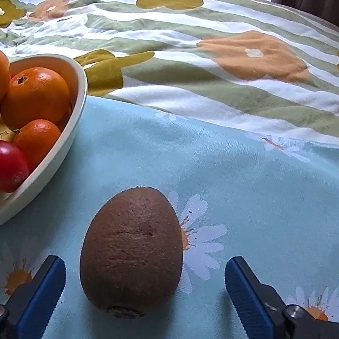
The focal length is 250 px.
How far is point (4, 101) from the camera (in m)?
0.15
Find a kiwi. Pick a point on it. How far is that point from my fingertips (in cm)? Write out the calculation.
Where the fingertips would meet: pixel (145, 264), depth ≈ 12.9 cm
Kiwi: pixel (132, 253), depth ≈ 10.2 cm
Ahead = object depth - fingertip depth = 10.2 - 12.9 = -2.7 cm
Right of the fingertips ≈ -0.6 cm
Down from the fingertips ≈ -1.2 cm
Distance = √(ahead² + right² + down²) = √((-2.7)² + (-0.6)² + (-1.2)²) = 3.0 cm
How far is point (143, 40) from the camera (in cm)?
58.6
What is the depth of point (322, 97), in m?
0.40
